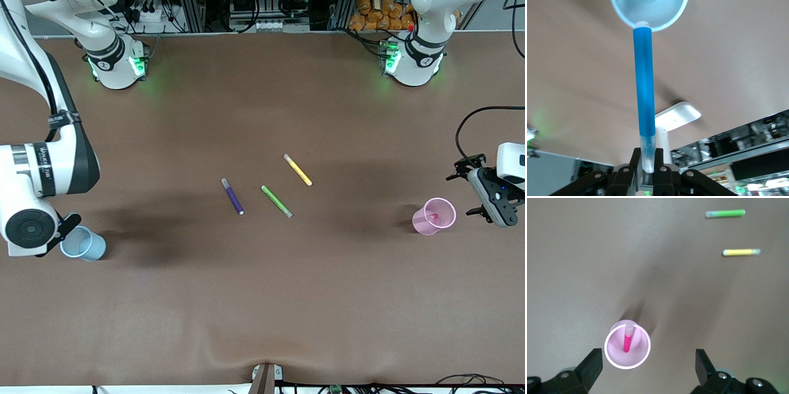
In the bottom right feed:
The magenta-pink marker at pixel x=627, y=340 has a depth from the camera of 13.3 in.
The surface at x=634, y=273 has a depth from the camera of 16.3 in.
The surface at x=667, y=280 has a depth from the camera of 17.2 in.
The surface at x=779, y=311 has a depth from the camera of 20.8 in.
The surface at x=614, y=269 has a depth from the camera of 15.8 in.
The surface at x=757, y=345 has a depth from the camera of 19.9 in.
